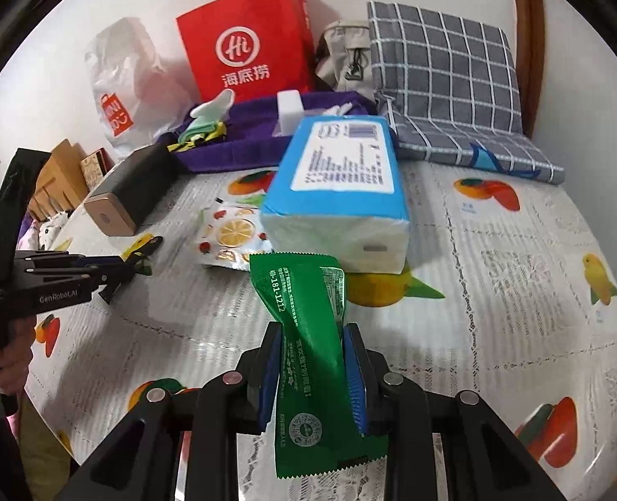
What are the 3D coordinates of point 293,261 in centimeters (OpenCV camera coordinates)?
(-0.8, 0.6, 13.7)

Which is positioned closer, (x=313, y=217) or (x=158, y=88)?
(x=313, y=217)

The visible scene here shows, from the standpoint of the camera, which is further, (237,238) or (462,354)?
(237,238)

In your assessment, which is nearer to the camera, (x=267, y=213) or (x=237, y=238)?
(x=267, y=213)

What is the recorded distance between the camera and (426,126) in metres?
0.29

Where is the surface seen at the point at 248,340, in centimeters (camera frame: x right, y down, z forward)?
(-3.9, 5.8, 15.4)

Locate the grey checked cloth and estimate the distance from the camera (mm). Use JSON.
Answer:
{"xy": [444, 67], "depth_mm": 276}

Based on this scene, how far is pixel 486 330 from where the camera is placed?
13.1cm

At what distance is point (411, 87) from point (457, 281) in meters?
0.31

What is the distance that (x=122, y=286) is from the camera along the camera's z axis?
0.666 feet

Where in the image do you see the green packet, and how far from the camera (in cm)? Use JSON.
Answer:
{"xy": [308, 347], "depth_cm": 10.5}

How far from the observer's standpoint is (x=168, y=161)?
0.979 ft

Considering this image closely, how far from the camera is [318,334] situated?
0.355 ft

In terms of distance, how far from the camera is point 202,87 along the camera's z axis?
1.358 ft

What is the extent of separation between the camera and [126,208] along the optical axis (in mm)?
238

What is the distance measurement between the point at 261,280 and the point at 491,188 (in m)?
0.26

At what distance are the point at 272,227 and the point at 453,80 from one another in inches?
14.93

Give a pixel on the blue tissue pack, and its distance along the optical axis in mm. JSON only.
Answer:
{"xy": [340, 182], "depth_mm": 155}

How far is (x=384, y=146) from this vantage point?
0.600ft

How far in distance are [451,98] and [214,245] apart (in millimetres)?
395
